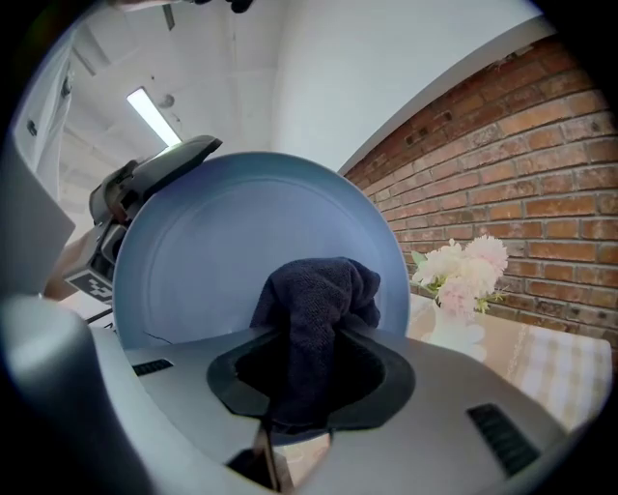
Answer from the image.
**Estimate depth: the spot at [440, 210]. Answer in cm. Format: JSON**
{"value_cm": 50.5}

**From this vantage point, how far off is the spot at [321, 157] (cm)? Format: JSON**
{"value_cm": 109.3}

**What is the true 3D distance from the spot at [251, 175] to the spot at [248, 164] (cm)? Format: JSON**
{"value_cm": 1.3}

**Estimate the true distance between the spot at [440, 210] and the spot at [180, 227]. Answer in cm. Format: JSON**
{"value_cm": 82.4}

